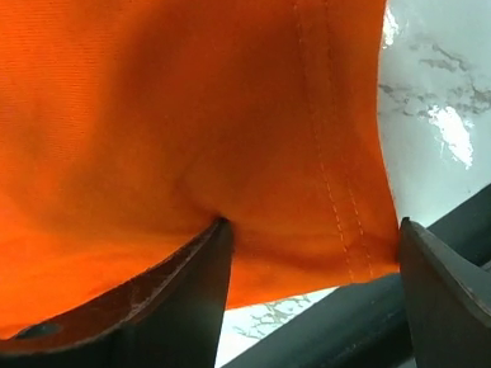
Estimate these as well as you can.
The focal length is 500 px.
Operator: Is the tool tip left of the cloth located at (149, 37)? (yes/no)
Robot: No
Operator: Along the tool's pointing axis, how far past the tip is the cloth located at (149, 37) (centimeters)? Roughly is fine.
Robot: 2 cm
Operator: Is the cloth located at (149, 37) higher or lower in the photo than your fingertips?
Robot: Higher
